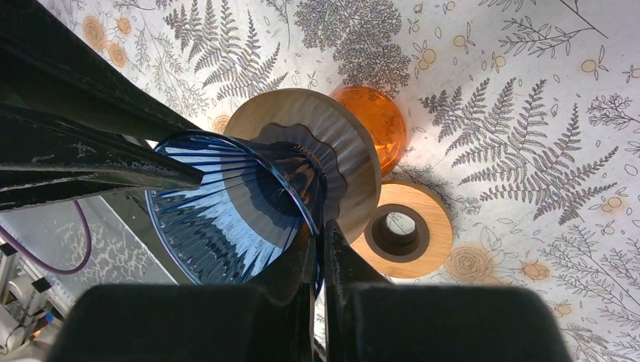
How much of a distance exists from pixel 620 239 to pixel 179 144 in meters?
0.33

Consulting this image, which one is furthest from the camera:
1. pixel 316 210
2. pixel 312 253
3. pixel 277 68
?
pixel 277 68

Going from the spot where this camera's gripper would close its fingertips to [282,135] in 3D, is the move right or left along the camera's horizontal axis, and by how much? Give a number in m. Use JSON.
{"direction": "left", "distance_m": 0.021}

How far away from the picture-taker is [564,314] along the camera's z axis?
0.30 meters

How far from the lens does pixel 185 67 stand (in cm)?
36.4

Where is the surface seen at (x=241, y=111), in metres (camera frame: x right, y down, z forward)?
(-0.046, -0.041, 0.183)

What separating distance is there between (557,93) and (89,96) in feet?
0.94

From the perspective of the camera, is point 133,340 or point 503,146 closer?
point 133,340

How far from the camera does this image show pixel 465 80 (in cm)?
26.0

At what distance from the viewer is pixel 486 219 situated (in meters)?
0.29

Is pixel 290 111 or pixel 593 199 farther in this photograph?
pixel 593 199

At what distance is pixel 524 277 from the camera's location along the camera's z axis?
298mm

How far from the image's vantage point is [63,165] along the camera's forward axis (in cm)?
9.7

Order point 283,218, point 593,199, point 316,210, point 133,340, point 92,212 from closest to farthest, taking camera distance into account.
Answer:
point 133,340
point 316,210
point 283,218
point 593,199
point 92,212

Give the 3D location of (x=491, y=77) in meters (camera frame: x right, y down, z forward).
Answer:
(0.131, -0.084, 0.252)

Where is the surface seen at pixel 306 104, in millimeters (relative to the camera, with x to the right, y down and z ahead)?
(-9, -41, 165)

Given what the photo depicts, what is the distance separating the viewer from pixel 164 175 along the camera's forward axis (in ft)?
0.41

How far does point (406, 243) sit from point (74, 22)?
481 millimetres

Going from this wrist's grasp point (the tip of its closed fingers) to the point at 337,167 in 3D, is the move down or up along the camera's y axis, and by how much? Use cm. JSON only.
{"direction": "up", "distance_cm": 2.7}

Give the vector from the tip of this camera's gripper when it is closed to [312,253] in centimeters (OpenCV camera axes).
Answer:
(-0.3, 0.3, -4.9)

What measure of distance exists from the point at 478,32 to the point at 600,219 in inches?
6.95

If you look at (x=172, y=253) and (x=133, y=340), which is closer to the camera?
(x=133, y=340)

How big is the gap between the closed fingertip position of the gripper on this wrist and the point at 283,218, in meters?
0.06

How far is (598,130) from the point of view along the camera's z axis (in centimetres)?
23.7

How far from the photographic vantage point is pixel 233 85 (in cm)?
34.7

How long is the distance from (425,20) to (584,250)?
23.0 centimetres

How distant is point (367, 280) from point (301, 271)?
0.02 meters
